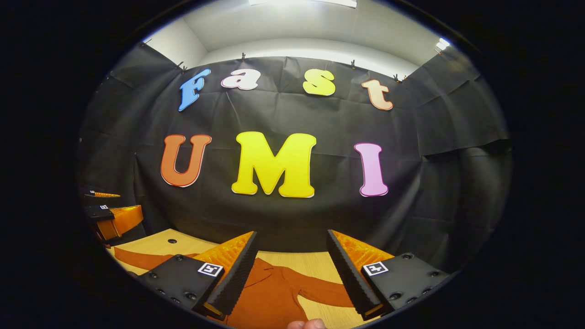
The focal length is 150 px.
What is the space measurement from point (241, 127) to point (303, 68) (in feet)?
2.006

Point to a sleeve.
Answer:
[320, 288]

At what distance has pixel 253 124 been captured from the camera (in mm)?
654

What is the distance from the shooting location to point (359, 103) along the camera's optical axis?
721mm

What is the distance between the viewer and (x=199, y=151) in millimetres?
609

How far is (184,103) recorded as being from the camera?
0.659m

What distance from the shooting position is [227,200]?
0.586 metres

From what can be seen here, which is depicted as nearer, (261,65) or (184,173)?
(184,173)

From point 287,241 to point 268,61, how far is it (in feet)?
4.006

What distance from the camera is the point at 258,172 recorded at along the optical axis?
60.9 cm

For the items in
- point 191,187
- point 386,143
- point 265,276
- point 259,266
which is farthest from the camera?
point 386,143

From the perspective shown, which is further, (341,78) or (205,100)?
(341,78)

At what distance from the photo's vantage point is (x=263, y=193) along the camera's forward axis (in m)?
0.600

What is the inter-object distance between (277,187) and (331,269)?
46.3 centimetres

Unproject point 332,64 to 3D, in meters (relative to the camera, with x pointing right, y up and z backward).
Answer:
(0.281, 0.831, -0.773)

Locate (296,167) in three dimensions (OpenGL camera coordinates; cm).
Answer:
(1.7, 0.3, -61.7)

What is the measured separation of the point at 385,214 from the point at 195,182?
962 mm

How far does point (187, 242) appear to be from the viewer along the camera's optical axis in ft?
1.701
